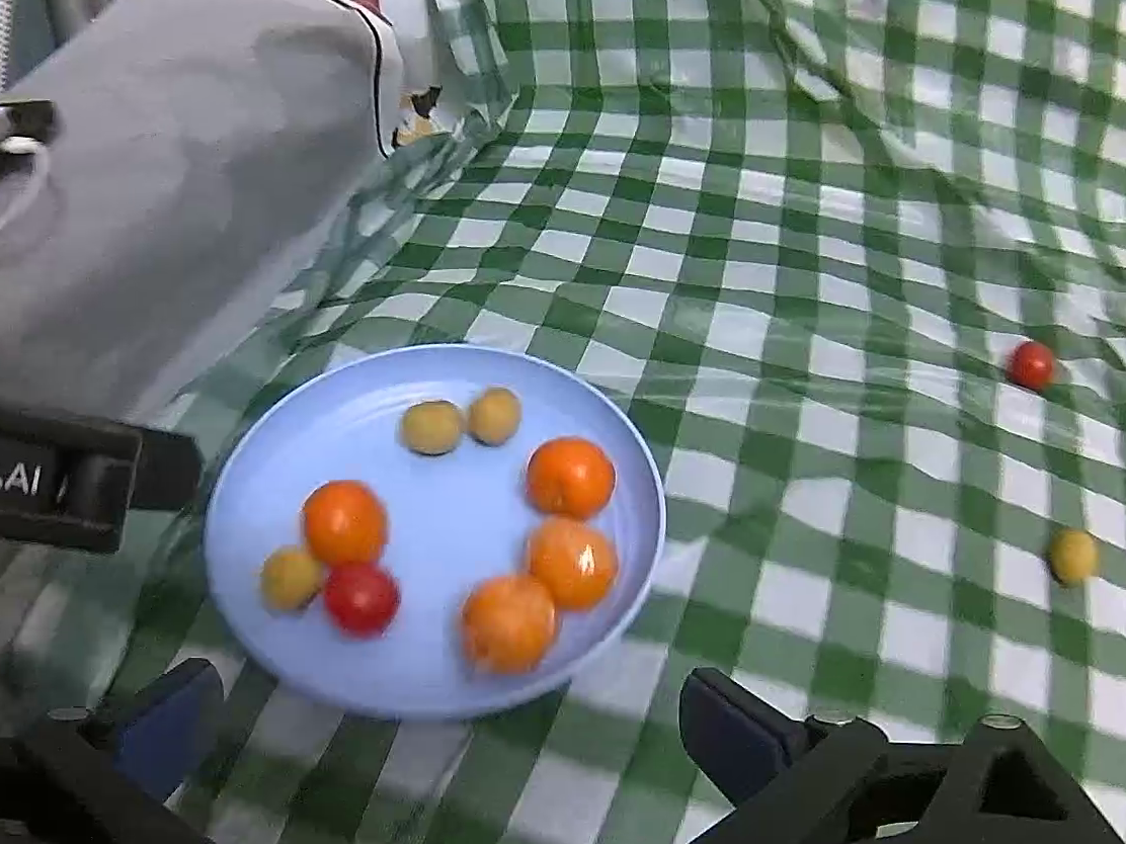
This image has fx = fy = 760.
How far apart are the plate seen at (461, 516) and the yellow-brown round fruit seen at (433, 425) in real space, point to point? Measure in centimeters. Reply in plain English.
Between the plate seen at (461, 516) and the yellow-brown round fruit seen at (433, 425), the distance is 4.8 centimeters.
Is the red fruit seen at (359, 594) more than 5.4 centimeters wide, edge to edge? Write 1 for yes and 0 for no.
0
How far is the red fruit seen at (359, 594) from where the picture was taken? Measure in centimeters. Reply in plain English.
Seen from the camera, the red fruit seen at (359, 594) lies at a depth of 29.7 centimeters.
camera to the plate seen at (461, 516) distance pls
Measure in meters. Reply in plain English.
The camera is separated from the plate seen at (461, 516) by 0.341 meters.
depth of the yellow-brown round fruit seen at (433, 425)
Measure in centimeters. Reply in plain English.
The distance from the camera to the yellow-brown round fruit seen at (433, 425) is 35.9 centimeters.
